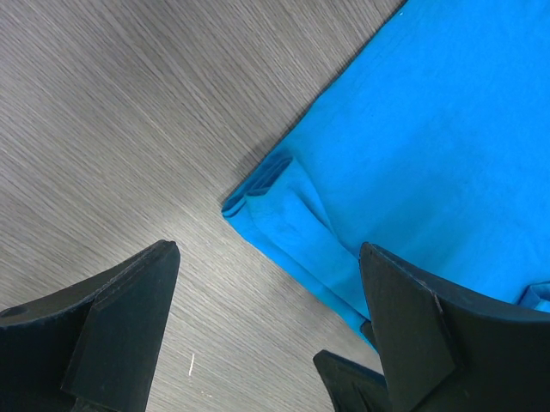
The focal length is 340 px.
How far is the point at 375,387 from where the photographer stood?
22.2 centimetres

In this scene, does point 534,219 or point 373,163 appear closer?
point 373,163

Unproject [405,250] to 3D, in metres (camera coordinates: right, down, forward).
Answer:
(0.125, 0.041, 0.325)

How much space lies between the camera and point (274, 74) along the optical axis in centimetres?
24.1

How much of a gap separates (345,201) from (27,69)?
23.9cm

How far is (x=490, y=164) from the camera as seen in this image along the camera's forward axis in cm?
32.3

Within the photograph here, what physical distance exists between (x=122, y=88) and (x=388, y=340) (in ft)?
0.690

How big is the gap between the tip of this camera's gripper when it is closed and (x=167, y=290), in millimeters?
45

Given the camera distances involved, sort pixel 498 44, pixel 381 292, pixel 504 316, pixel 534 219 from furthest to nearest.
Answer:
pixel 534 219 > pixel 498 44 > pixel 381 292 > pixel 504 316

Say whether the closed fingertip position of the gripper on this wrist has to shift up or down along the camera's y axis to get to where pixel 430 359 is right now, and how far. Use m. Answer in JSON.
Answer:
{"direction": "down", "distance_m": 0.020}

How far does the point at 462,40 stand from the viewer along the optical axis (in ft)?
0.898

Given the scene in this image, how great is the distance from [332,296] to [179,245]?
14.6cm

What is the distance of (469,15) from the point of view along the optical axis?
268 millimetres

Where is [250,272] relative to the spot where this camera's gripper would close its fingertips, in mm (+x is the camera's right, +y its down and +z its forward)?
(-18, 36, 135)

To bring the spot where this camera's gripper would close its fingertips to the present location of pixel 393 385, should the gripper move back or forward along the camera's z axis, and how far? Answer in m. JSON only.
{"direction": "back", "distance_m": 0.040}

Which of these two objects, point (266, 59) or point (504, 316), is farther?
point (266, 59)

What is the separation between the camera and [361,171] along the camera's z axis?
28.4 centimetres

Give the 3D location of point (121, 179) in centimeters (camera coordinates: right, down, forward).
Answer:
(-10.7, -2.0, 23.3)

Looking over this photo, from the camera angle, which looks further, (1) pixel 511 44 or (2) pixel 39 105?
(1) pixel 511 44

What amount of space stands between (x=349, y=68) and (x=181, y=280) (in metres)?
0.210

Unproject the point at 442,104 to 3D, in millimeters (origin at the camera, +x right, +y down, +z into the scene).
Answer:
(142, -89, 287)

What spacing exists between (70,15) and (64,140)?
0.074m

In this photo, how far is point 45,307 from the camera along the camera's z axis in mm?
75

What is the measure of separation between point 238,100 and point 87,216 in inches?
5.26

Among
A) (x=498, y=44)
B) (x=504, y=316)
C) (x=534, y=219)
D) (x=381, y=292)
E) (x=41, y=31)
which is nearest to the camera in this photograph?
(x=504, y=316)

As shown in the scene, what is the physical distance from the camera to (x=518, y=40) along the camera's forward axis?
0.289 m

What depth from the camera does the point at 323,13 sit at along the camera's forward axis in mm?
238
